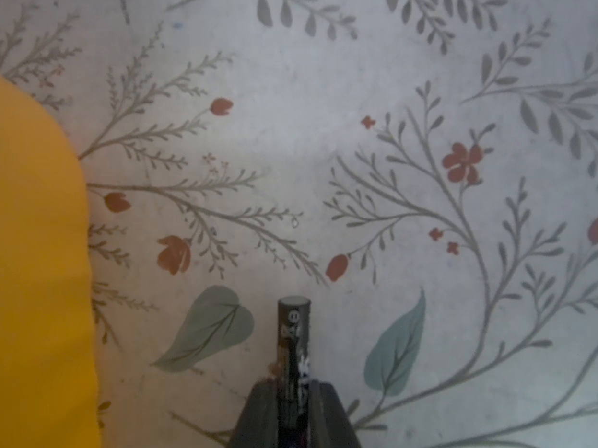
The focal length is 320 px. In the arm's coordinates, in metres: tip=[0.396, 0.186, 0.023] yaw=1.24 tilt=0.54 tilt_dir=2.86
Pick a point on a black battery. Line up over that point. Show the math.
Black battery: at (294, 347)
Spot straight below the gripper: (293, 403)
Error right in the picture ≈ 0.000 m
Error up in the picture ≈ 0.017 m
Picture right, in the arm's axes = (cos(yaw), sin(yaw)) = (cos(1.24), sin(1.24)) = (0.325, 0.946)
Picture up, in the arm's axes = (-sin(yaw), cos(yaw)) = (-0.946, 0.325)
Move = error right × picture right + error up × picture up = 0.000 × (0.325, 0.946) + 0.017 × (-0.946, 0.325) = (-0.016, 0.006) m
New position = tip + move = (0.396, 0.186) + (-0.016, 0.006) = (0.380, 0.192) m
Distance to move = √((-0.016)² + 0.006²) = 0.017 m
Lined up to begin with (within 0.02 m)? 0.017 < 0.02, so yes
